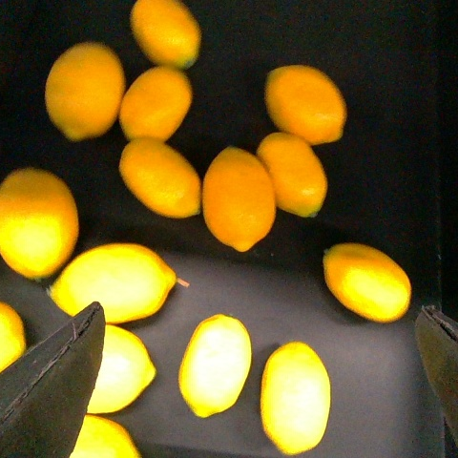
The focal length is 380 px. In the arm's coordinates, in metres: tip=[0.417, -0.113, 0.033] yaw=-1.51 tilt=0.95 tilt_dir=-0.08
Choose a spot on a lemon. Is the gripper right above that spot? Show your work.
Lemon: pixel (215, 364)
Going straight down, the gripper lands at: (186, 368)
Offset right in the image ≈ 0.020 m
Offset up in the image ≈ 0.003 m
Image right, in the arm's axes = (cos(yaw), sin(yaw)) = (cos(-1.51), sin(-1.51)) = (0.061, -0.998)
Image up, in the arm's axes = (-sin(yaw), cos(yaw)) = (0.998, 0.061)
Move = offset right · image right + offset up · image up = 0.020 · (0.061, -0.998) + 0.003 · (0.998, 0.061) = (0.004, -0.020) m
New position = tip + move = (0.417, -0.113) + (0.004, -0.020) = (0.421, -0.133) m
Distance to move = √(0.004² + (-0.020)²) = 0.02040 m
Lined up (within 0.02 m)? 0.02040 ≥ 0.02, so no
